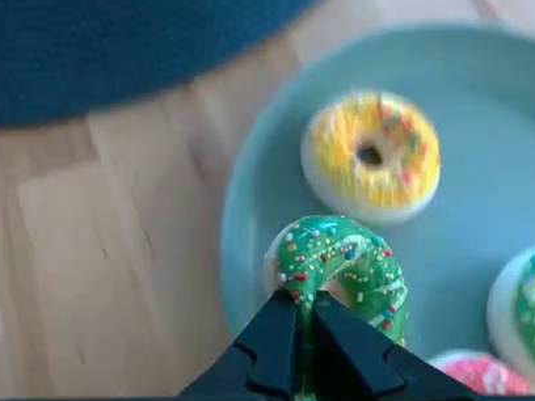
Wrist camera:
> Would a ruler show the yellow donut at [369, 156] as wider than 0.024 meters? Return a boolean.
true
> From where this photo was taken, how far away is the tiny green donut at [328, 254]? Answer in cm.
Close to 11.2 centimeters.
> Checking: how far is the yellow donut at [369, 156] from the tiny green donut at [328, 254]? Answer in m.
Around 0.056 meters, point to point.
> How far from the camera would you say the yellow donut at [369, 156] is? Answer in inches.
Approximately 6.0 inches.
